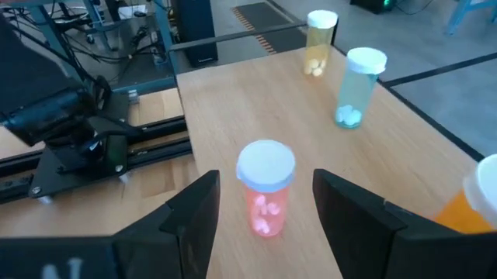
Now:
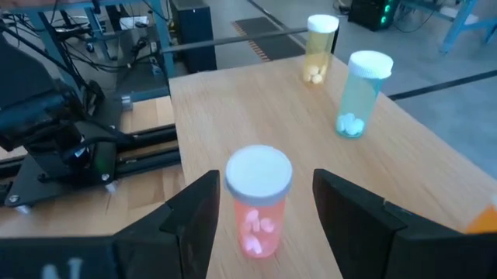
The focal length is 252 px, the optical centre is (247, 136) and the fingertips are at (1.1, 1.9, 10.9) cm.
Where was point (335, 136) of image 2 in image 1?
[334, 127]
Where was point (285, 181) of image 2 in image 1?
[289, 170]
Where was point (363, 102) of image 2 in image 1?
[359, 95]
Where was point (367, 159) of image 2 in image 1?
[364, 148]
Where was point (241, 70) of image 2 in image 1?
[244, 64]
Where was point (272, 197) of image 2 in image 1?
[277, 184]
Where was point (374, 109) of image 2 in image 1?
[371, 101]
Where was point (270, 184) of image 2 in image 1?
[275, 173]
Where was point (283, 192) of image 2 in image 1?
[287, 180]
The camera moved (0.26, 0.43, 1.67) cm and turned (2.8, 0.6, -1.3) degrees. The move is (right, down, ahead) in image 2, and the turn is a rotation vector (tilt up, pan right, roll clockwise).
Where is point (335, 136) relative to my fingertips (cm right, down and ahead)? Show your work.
In image 1: (334, 127)
Lens distortion: small
Corrected for the turn = (334, 127) rotated by (-2.8, -0.6, 1.3) degrees = (331, 141)
Disparity in y = 141 − 136 = 5 px, too small to triangulate
Depth ≈ 19.9 cm
Right of the camera = (x − centre x) × depth / focal length = (335 − 247) × 19.9 / 252 = 6.9 cm
Down from the camera = (y − centre y) × depth / focal length = (136 − 136) × 19.9 / 252 = 0.0 cm
From the fingertips = (right, down, depth) − fingertips = (6.9, 0.0, 19.9) − (1.1, 1.9, 10.9) = (5.8, -1.9, 9.0) cm
Is that point where the fingertips would close? no
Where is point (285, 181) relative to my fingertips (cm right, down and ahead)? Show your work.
In image 1: (289, 170)
Lens distortion: small
Corrected for the turn = (289, 170) rotated by (-2.8, -0.6, 1.3) degrees = (286, 183)
Disparity in y = 183 − 181 = 2 px, too small to triangulate
Depth ≈ 10.0 cm
Right of the camera = (x − centre x) × depth / focal length = (285 − 247) × 10.0 / 252 = 1.5 cm
Down from the camera = (y − centre y) × depth / focal length = (181 − 136) × 10.0 / 252 = 1.8 cm
From the fingertips = (right, down, depth) − fingertips = (1.5, 1.8, 10.0) − (1.1, 1.9, 10.9) = (0.4, -0.1, -0.9) cm
Is that point where the fingertips would close? yes
